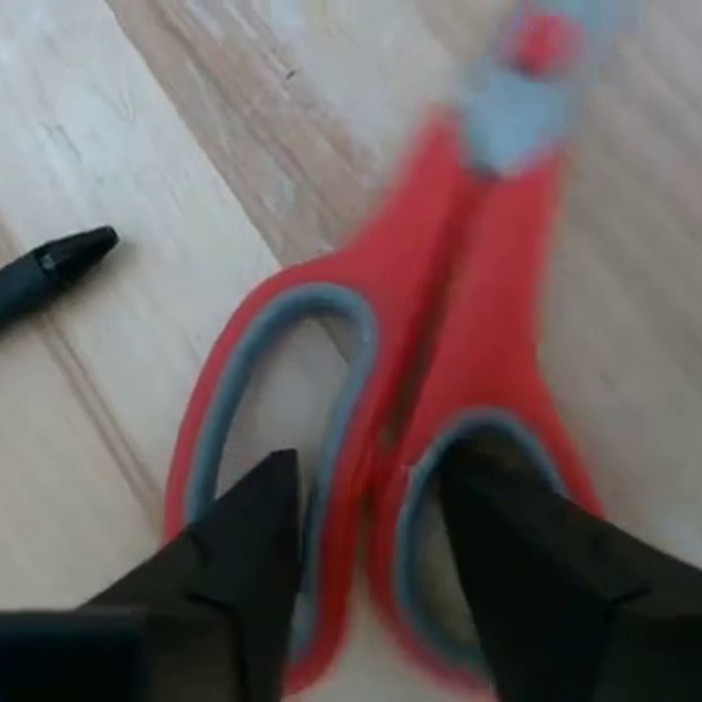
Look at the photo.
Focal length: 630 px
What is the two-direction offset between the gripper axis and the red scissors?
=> 10 millimeters to the right and 37 millimeters up
